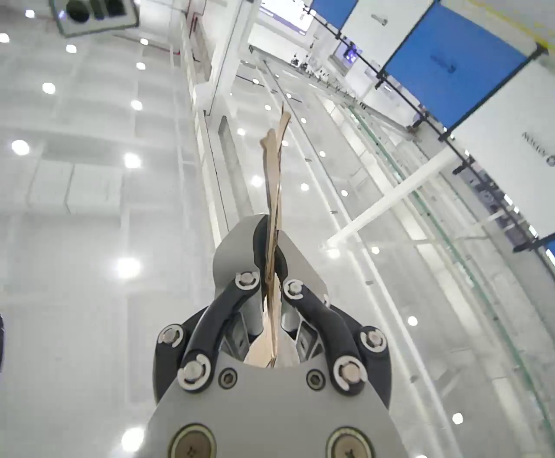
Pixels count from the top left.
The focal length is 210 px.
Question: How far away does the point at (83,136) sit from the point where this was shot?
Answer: 4.26 metres, roughly.

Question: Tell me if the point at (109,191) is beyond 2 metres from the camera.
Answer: Yes

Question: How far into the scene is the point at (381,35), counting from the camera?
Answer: Approximately 2.64 metres.

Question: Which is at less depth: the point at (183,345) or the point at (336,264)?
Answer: the point at (183,345)

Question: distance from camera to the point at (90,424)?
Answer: It's roughly 2.26 metres from the lens.

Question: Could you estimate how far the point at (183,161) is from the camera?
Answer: 5.33 metres or so.

